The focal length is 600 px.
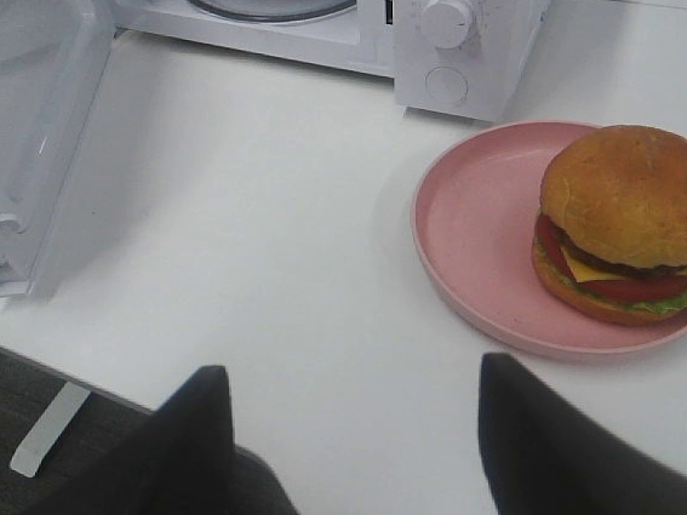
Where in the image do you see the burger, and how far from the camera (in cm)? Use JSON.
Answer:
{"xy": [633, 224], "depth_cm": 33.2}

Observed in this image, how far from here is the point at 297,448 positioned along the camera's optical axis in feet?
1.185

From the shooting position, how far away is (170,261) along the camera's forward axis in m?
0.460

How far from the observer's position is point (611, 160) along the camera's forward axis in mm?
342

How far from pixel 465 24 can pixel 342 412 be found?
279mm

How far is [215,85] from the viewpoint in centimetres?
59.6

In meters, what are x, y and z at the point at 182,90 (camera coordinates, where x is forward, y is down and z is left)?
(0.596, -0.165, 0.159)

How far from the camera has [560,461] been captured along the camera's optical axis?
81 millimetres

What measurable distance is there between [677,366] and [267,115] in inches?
15.24

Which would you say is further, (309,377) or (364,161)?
(364,161)

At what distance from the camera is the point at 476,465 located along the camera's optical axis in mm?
345

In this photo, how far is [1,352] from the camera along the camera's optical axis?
0.433 metres

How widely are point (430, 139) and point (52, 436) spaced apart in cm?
98.8

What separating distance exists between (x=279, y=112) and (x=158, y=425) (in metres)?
0.498

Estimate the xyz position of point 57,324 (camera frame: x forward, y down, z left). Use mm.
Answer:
(435, 47, 203)

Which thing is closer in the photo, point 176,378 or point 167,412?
point 167,412

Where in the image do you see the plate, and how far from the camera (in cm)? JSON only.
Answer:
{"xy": [471, 236], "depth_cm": 43.9}

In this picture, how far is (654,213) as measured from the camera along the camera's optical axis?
0.328m

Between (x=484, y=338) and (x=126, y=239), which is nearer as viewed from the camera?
(x=484, y=338)
